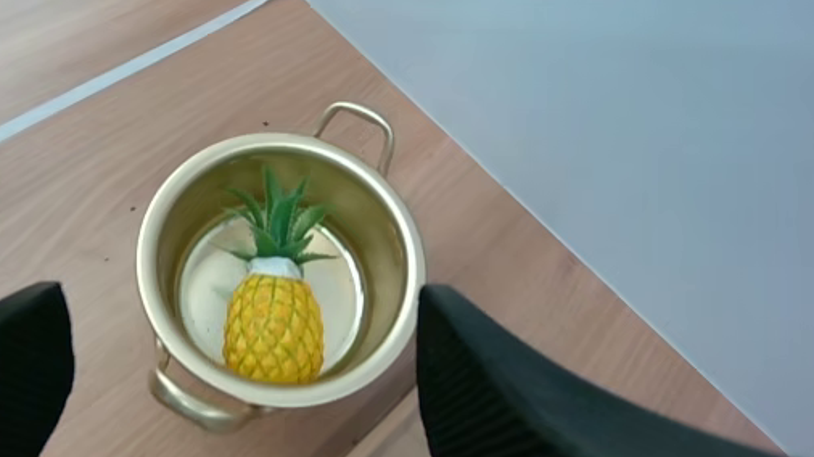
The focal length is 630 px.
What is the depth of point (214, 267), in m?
0.414
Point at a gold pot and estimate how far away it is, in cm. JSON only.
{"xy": [365, 288], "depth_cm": 41.7}
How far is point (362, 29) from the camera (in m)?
0.539
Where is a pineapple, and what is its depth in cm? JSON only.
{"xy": [272, 325], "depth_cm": 34.2}
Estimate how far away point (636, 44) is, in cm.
35.3
